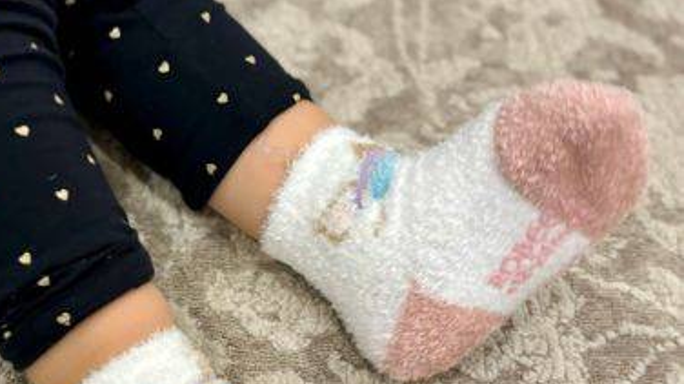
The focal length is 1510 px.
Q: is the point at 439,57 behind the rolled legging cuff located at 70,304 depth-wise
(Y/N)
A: Y
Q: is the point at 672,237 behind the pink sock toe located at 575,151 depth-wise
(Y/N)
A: Y
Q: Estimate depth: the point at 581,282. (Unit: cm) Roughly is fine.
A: 56 centimetres
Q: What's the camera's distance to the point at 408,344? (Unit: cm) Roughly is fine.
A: 52 centimetres
